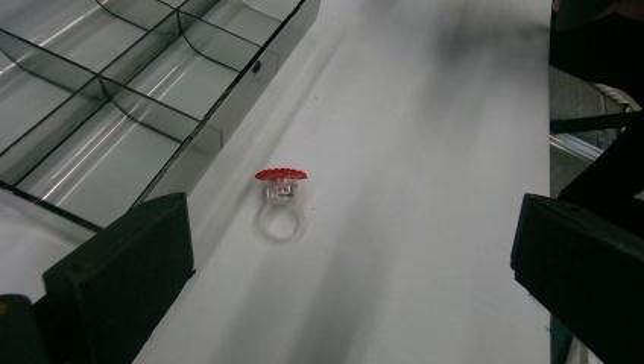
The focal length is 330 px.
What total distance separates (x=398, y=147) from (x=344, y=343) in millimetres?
115

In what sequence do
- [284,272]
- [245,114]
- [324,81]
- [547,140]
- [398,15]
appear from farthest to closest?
[398,15], [547,140], [324,81], [245,114], [284,272]

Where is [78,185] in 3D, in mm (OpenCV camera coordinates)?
(-110, 2, 148)

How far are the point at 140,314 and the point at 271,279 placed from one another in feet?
0.280

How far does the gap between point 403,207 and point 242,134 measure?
0.320 feet

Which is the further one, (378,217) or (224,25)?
(224,25)

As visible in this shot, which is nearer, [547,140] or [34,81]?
[34,81]

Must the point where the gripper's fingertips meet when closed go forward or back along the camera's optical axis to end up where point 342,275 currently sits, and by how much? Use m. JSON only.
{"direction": "forward", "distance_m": 0.043}

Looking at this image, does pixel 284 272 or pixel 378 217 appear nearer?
pixel 284 272

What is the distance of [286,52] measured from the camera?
0.627ft

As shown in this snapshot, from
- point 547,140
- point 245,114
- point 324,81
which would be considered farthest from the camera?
point 547,140

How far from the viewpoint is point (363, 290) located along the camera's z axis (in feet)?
0.511

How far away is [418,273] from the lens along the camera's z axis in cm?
16.6

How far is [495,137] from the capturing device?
8.88 inches

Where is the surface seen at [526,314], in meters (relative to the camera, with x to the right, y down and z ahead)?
(0.105, 0.068, 0.167)

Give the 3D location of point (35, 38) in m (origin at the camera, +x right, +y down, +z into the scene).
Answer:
(-0.154, -0.077, 0.176)

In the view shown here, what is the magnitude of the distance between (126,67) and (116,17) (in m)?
0.041

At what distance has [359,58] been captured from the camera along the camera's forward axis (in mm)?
233

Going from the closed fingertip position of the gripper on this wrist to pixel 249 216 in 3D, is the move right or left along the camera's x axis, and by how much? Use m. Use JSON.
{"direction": "left", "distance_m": 0.045}

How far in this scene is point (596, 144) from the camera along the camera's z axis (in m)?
1.218

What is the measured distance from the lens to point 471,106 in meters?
0.234

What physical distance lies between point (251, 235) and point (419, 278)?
86 millimetres

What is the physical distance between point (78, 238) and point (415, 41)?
25.0 centimetres

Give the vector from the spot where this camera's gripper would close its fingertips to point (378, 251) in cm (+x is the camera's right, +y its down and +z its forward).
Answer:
(1.9, 2.7, 5.3)

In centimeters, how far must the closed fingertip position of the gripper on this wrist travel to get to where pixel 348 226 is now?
5.8

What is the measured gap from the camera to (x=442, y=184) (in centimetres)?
19.6

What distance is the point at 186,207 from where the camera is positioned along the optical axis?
8.0 cm
